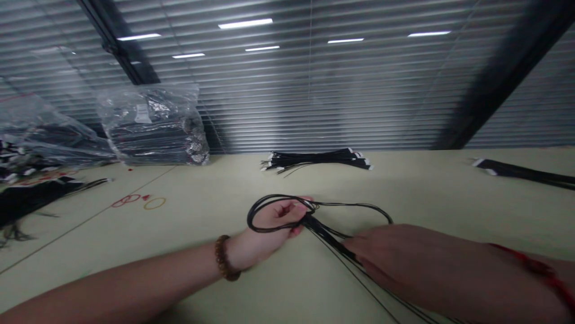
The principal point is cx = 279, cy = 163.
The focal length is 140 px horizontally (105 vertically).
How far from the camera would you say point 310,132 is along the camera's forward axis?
55.5 cm

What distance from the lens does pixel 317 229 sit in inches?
8.17

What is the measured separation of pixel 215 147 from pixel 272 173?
354 millimetres

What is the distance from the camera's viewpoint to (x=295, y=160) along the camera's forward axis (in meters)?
0.486

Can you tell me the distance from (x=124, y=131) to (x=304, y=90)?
61.7cm

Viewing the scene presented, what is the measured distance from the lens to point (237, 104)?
0.501 metres

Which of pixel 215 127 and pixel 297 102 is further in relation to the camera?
pixel 215 127

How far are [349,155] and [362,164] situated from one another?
0.257 ft

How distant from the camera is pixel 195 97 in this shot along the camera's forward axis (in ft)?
1.433

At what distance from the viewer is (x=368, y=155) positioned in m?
0.504

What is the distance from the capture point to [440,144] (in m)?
0.525

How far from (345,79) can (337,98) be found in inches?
2.53

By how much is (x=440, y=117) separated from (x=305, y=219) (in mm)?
649

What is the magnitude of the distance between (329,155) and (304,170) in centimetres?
14.1

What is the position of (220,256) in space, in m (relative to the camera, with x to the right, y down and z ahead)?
(-0.068, 0.141, 0.163)

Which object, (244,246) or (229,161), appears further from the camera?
(229,161)

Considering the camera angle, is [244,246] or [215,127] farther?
[215,127]

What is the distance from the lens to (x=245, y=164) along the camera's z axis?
1.613ft

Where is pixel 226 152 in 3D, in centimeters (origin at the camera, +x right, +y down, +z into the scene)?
(-24.5, -6.8, 65.0)

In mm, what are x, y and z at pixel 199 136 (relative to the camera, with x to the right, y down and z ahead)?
(-270, -119, 479)

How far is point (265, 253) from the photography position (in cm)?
18.4
